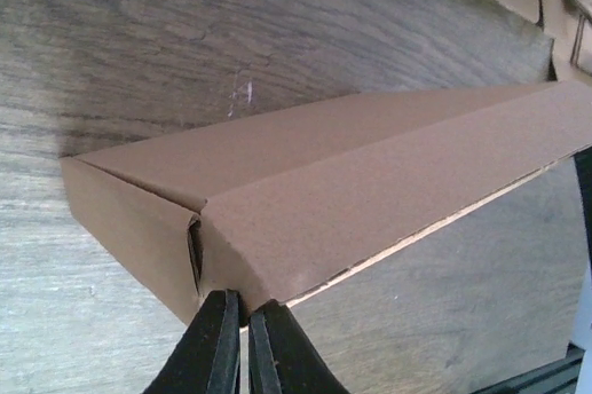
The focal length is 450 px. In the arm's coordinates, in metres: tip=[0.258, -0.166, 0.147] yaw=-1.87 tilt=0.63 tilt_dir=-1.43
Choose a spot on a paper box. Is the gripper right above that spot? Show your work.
Paper box: pixel (270, 205)
Where the gripper would land: (183, 267)
Offset right in the image ~ 0.014 m
Offset up in the image ~ 0.020 m
Image right, in the arm's axes = (cos(yaw), sin(yaw)) = (cos(-1.87), sin(-1.87)) = (-0.295, -0.956)
Image up, in the arm's axes = (-sin(yaw), cos(yaw)) = (0.956, -0.295)
Move = offset right * image right + offset up * image up = 0.014 * (-0.295, -0.956) + 0.020 * (0.956, -0.295) = (0.015, -0.019) m
New position = tip + move = (0.258, -0.166) + (0.015, -0.019) = (0.273, -0.185) m
Distance to move = sqrt(0.015**2 + (-0.019)**2) = 0.024 m
Lined up (within 0.02 m)? 0.024 >= 0.02, so no
